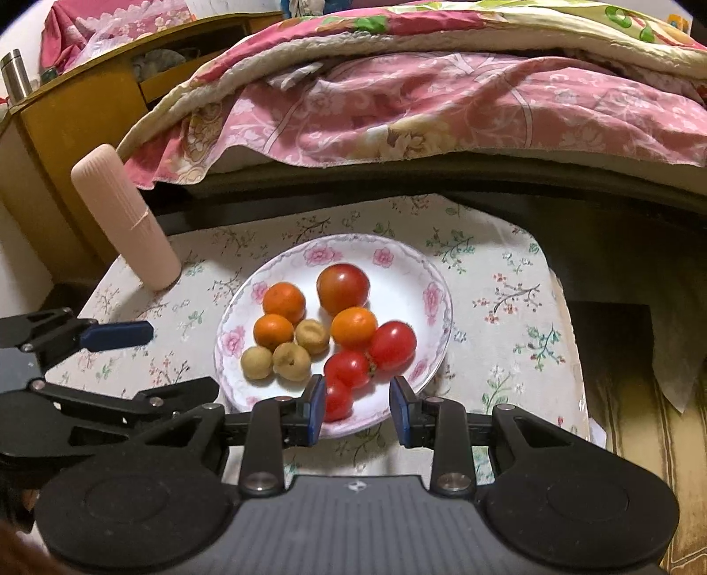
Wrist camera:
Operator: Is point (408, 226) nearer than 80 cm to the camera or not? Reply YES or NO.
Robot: YES
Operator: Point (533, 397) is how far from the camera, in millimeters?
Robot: 196 mm
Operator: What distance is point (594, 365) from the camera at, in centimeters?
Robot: 44.9 cm
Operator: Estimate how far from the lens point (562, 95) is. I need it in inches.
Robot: 8.1 in
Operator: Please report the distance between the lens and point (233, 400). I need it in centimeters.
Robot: 20.5 cm
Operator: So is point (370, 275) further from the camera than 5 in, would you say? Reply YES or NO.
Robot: YES
